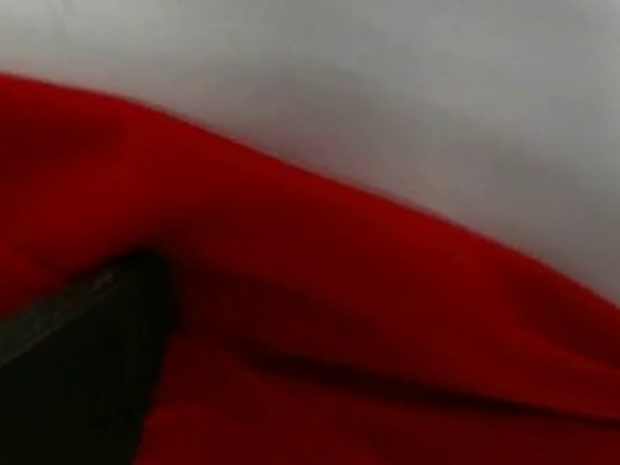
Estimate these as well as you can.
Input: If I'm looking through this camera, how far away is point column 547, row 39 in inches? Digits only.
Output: 4.9
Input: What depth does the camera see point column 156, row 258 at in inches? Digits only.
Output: 5.7
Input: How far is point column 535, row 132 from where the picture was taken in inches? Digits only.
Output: 5.2
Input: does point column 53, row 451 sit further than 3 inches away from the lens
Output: yes
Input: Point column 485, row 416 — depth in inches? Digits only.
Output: 5.9
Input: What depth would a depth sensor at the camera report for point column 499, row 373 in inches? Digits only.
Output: 5.8
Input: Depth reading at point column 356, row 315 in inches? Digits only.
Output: 5.7
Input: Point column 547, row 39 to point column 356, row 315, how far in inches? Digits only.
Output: 2.0
